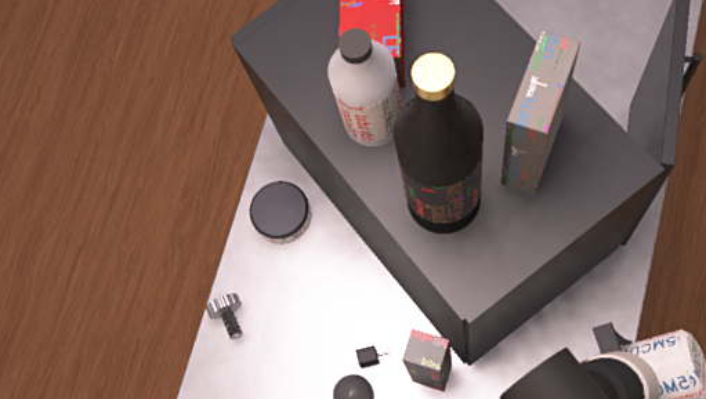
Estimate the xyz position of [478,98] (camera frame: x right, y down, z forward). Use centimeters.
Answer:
(13.4, -10.8, 99.0)

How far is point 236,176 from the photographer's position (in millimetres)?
1995

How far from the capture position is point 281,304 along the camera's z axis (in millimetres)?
1272

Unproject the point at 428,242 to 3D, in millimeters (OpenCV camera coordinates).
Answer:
(78, 44, 948)

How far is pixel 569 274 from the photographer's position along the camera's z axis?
1122mm

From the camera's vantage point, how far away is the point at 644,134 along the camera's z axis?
1.098 meters

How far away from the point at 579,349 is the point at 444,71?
0.647 metres

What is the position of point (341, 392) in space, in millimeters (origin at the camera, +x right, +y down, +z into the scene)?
(-14, 247, 1173)

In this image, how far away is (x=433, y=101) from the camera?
69.1 centimetres

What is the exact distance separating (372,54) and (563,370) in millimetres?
327

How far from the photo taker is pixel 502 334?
1169mm

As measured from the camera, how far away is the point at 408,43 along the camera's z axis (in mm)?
1020

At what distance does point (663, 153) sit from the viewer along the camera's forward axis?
947mm

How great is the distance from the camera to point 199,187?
6.555 feet
